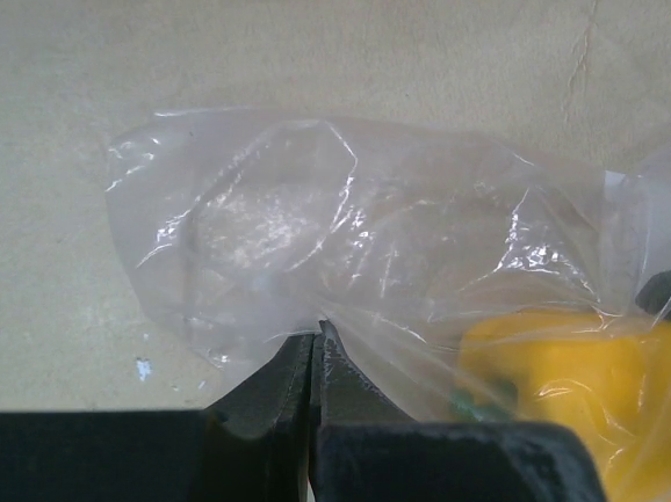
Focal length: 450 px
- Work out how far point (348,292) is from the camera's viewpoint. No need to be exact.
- 18 cm
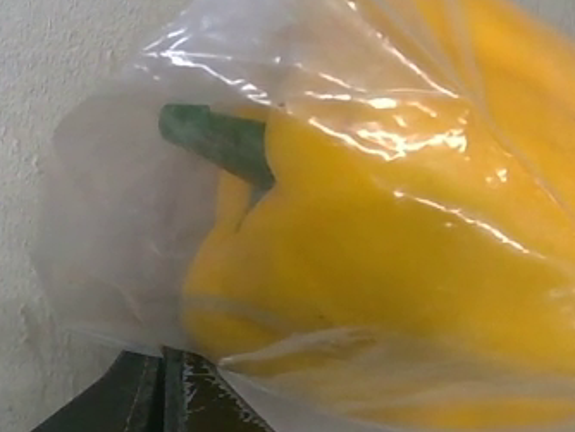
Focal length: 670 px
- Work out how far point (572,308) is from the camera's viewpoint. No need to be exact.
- 16 cm
